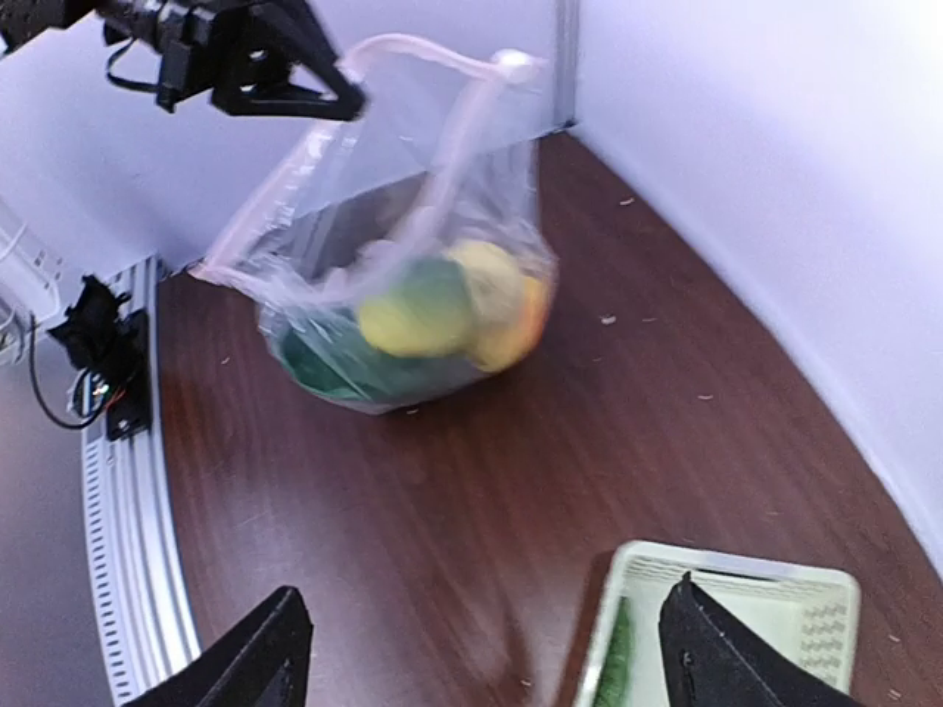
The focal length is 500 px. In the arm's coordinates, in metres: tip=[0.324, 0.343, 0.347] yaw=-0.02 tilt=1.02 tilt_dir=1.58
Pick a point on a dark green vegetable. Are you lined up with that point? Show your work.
Dark green vegetable: at (613, 681)
Where the gripper would land if lowered vertically: (503, 645)
Offset right in the picture ≈ 0.086 m
Offset up in the picture ≈ -0.036 m
Picture right, in the arm's axes = (cos(yaw), sin(yaw)) = (cos(-0.02), sin(-0.02)) = (1.000, -0.020)
Picture up, in the arm's axes = (-sin(yaw), cos(yaw)) = (0.020, 1.000)
Move = offset right · picture right + offset up · picture up = 0.086 · (1.000, -0.020) + (-0.036) · (0.020, 1.000) = (0.085, -0.038) m
Target = tip + move = (0.324, 0.343) + (0.085, -0.038) = (0.409, 0.305) m
Distance to move = √(0.085² + (-0.038)²) = 0.093 m
Lined up (within 0.02 m)? 0.093 ≥ 0.02, so no
